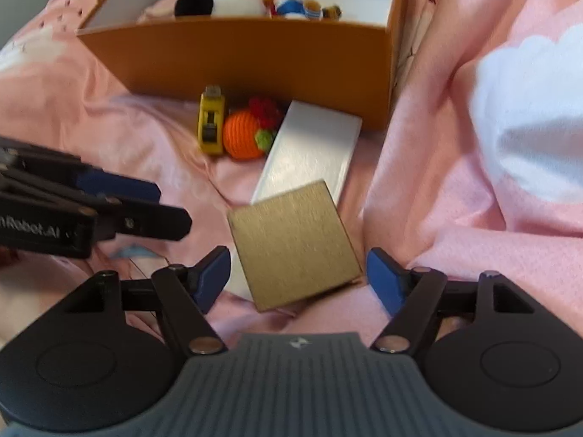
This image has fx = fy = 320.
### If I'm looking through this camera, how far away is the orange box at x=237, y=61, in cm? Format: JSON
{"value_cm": 22.5}

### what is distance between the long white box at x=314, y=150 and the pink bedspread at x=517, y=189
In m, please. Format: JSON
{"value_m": 0.145}

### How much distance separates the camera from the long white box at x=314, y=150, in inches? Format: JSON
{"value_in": 9.2}

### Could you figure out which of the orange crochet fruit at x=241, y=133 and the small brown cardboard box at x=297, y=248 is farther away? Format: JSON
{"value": "orange crochet fruit"}

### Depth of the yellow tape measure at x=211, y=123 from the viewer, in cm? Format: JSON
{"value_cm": 25.1}

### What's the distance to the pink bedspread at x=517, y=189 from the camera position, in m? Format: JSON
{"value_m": 0.129}

